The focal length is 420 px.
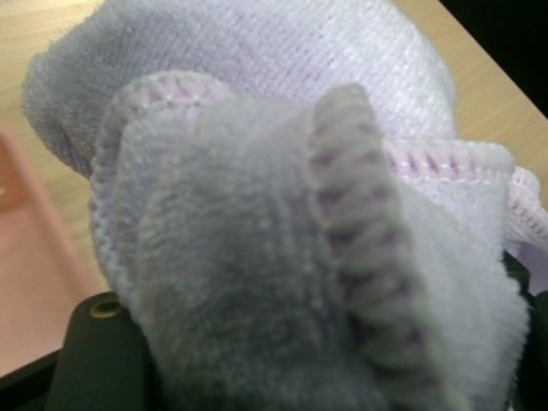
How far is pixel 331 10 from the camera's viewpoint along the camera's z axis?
7.9cm

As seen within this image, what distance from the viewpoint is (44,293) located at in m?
0.28

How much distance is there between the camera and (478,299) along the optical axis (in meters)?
0.06

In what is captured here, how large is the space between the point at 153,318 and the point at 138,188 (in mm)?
22

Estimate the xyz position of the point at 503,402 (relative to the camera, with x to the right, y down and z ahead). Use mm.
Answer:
(35, 30, 63)

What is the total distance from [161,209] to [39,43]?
378 mm

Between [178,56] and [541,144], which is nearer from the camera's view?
[178,56]

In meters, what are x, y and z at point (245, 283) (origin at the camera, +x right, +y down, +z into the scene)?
(-0.004, 0.011, 0.057)

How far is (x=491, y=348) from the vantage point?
6.2 cm

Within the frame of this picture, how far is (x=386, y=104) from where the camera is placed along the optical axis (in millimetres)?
76

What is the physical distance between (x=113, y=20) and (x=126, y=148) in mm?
27

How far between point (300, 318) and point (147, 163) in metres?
0.04

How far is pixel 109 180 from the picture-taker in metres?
0.08

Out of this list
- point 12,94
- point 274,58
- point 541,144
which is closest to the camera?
point 274,58

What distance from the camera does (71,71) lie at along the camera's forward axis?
3.30 inches

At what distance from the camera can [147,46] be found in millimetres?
78

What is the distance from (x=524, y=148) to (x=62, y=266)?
52.6cm

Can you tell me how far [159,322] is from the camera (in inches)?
2.51

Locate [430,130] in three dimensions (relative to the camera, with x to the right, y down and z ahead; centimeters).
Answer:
(3.0, -1.4, 7.8)

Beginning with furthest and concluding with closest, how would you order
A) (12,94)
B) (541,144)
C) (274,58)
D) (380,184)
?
(541,144)
(12,94)
(274,58)
(380,184)

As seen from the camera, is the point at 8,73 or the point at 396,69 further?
the point at 8,73

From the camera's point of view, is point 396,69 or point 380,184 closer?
point 380,184
